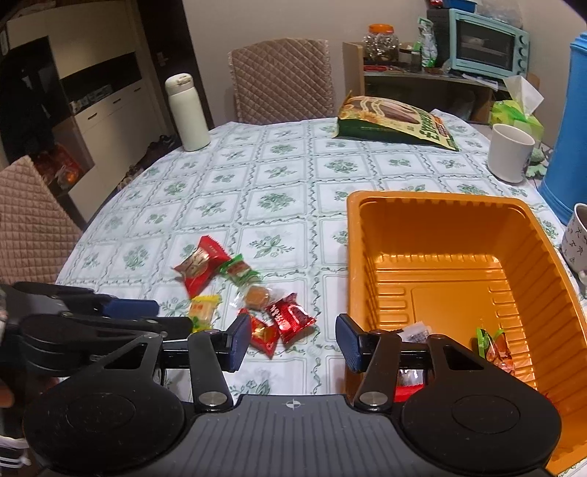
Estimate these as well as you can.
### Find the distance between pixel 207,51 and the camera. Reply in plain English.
The depth is 104.9 cm.

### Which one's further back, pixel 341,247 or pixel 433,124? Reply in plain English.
Pixel 433,124, I'd say.

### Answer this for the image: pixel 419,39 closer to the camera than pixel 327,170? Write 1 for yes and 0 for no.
0

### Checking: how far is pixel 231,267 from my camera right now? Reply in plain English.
About 28.7 cm from the camera.

